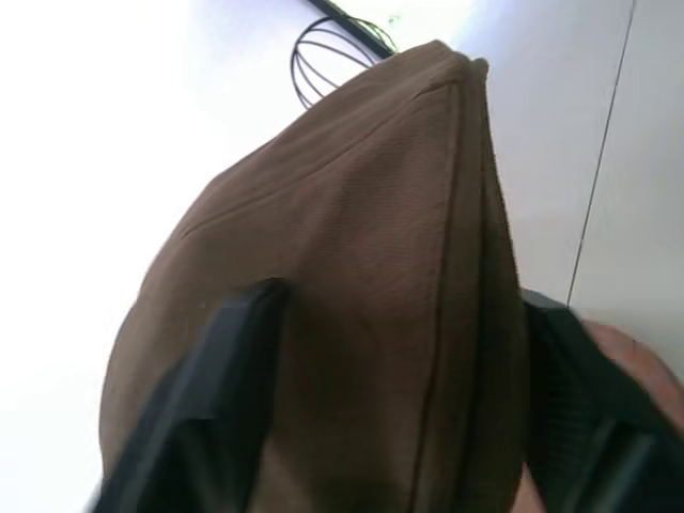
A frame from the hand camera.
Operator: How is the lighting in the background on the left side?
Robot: Very bright and washed out
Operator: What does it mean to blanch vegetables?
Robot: Boil them briefly, then cool in ice water
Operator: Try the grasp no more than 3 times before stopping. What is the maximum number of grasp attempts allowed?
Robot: 3 attempts
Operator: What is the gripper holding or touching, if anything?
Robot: Apparently a piece of brown fabric
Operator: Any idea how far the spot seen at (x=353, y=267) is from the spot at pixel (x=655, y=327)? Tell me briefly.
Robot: Just about 23.5 centimetres.
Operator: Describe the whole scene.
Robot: A large piece of brown fabric with a stitched edge fills the middle of the view, with blurry dark gripper fingers near the bottom. Behind it is a pale, bright background with a thin dark line on the right. A dark bar with thin curved wires shows at the top, and part of a reddish-brown shape is visible at the lower right.
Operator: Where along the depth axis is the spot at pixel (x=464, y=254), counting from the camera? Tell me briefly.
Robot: Approximately 7.3 centimetres.
